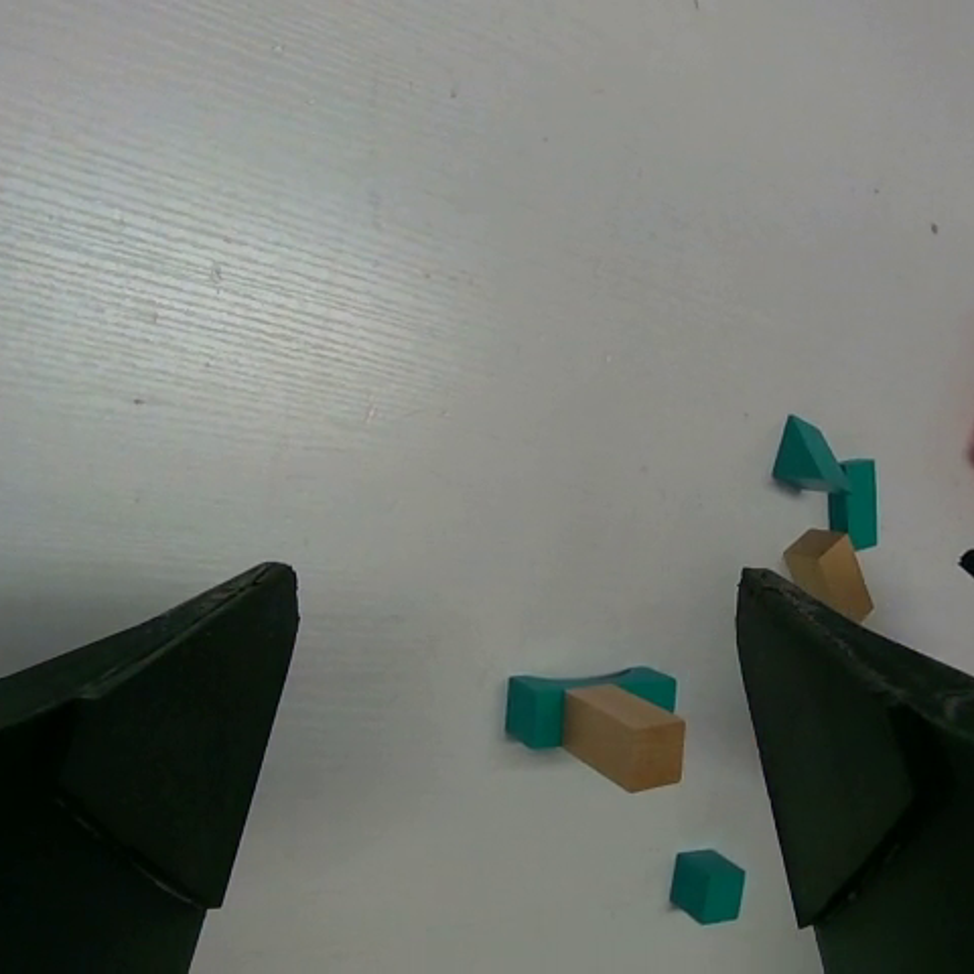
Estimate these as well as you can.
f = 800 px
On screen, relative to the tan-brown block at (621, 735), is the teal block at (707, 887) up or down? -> Down.
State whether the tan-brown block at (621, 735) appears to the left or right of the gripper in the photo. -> Right.
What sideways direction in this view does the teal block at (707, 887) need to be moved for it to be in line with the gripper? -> Left.
